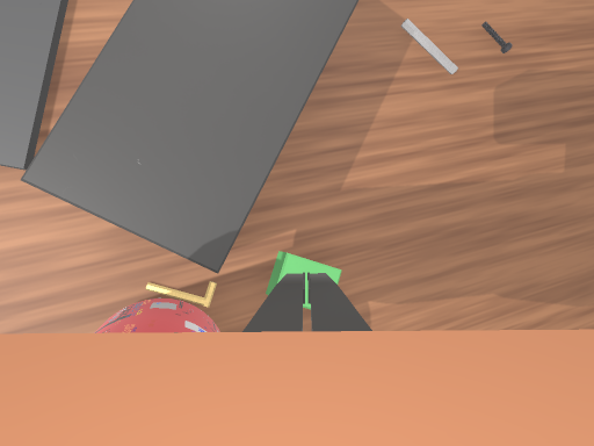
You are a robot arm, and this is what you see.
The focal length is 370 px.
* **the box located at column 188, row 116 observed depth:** 126mm
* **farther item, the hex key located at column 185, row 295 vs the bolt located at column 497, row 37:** the bolt
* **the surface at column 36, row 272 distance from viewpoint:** 190mm
